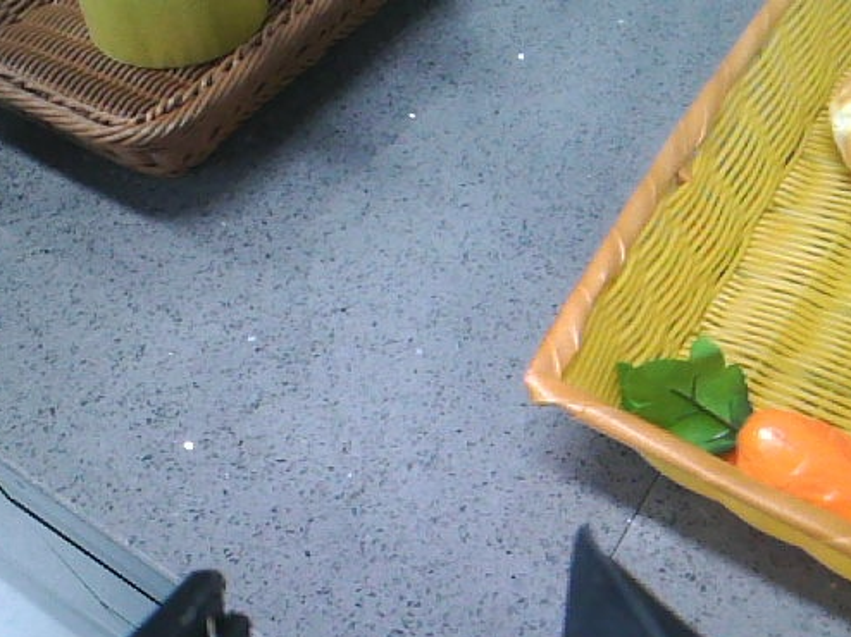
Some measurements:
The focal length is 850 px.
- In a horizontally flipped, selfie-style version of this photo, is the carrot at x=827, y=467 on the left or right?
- Left.
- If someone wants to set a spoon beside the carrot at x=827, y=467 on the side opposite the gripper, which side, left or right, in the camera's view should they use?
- Right.
